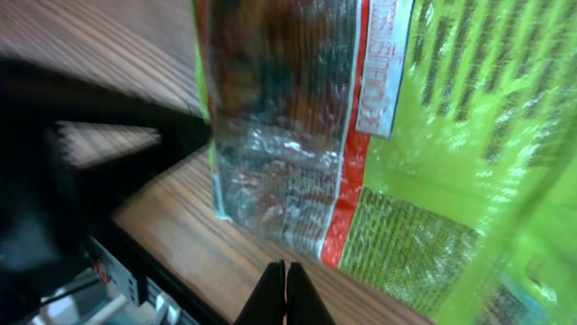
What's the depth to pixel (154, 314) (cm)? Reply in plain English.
Relative to the camera, pixel (154, 314) sits at a depth of 31.8 centimeters.

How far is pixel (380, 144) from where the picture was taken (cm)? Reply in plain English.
Looking through the camera, pixel (380, 144) is about 10.2 centimeters away.

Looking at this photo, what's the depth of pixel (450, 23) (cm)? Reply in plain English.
In camera coordinates, pixel (450, 23) has a depth of 7.7 centimeters.

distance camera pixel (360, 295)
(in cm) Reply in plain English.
Measured from the camera, pixel (360, 295) is 17.8 centimeters away.

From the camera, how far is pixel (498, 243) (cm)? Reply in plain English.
The z-distance from the camera to pixel (498, 243) is 9.6 centimeters.

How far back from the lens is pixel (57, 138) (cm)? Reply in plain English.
Looking through the camera, pixel (57, 138) is about 10.0 centimeters away.

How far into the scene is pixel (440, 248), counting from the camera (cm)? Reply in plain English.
As far as I can tell, pixel (440, 248) is 10.6 centimeters from the camera.

